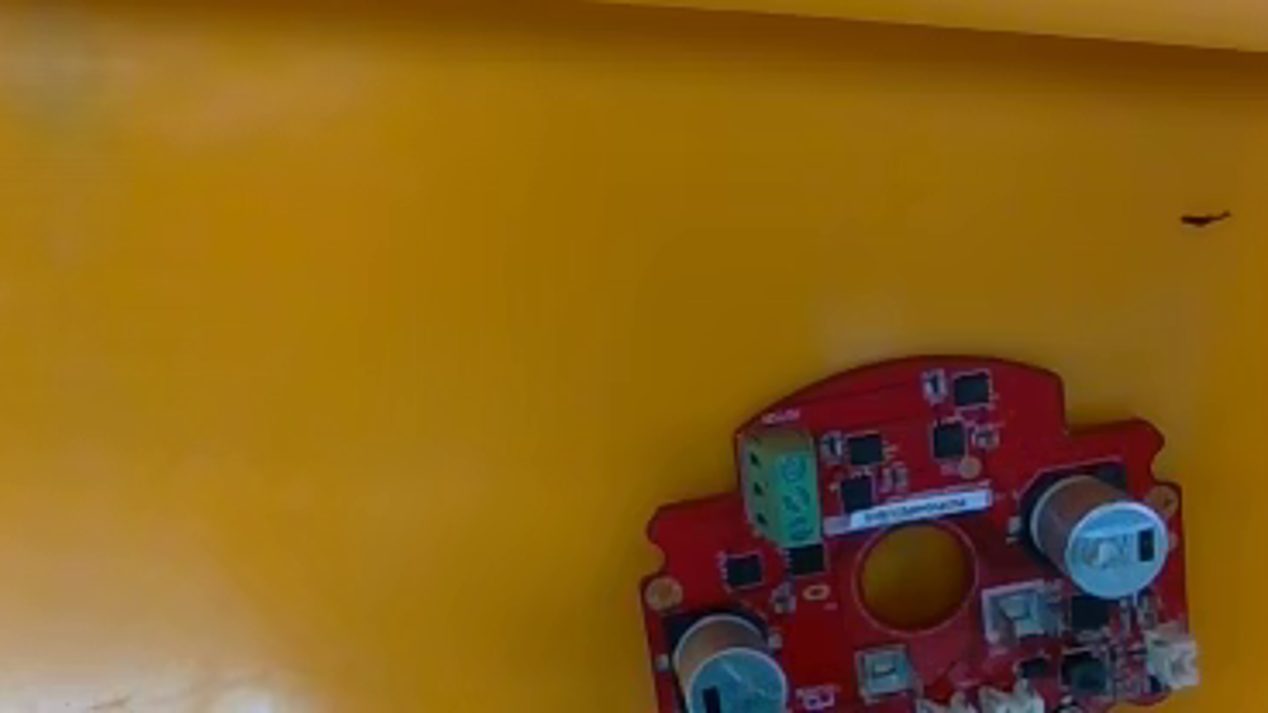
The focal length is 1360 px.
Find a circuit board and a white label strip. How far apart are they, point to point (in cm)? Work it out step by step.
Circuit board: pixel (787, 625), depth: about 22.6 cm
White label strip: pixel (959, 494), depth: about 22.1 cm
Offset across the image: about 3.5 cm
Depth offset = 22.6 - 22.1 = 0.5 cm
Distance = sqrt(offset across the image^2 + depth offset^2) = sqrt(3.5^2 + 0.5^2) = 3.5 cm
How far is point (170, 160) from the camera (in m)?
0.202
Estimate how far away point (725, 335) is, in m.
0.217
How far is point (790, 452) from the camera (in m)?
0.215
